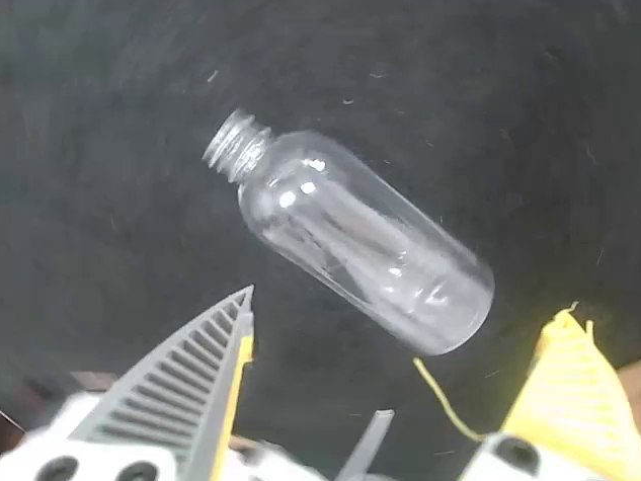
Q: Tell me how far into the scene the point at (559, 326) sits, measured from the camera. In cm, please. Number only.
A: 11.8
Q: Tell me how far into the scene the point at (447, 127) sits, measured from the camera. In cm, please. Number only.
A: 17.0
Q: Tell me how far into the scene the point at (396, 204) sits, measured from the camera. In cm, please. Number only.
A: 18.2
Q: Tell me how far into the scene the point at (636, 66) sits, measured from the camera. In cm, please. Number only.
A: 16.2
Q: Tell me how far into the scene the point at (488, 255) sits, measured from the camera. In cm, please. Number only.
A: 19.5
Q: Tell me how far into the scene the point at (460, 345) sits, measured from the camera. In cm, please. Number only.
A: 21.6
